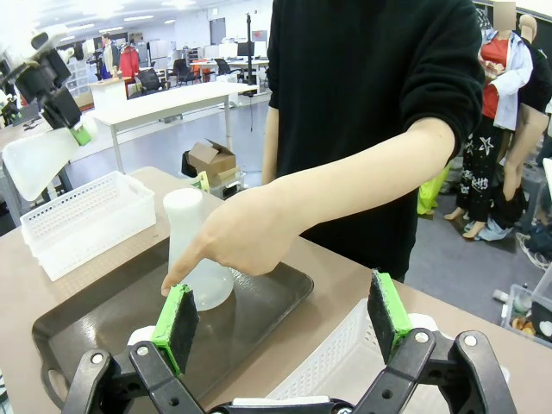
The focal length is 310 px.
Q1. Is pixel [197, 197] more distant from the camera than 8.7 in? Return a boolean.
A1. true

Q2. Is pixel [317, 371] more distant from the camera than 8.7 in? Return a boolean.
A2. true

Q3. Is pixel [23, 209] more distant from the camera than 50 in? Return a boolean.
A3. true

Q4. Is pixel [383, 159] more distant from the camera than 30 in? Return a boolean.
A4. false

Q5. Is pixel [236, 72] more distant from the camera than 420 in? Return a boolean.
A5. false

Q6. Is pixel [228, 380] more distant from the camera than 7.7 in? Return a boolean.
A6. true

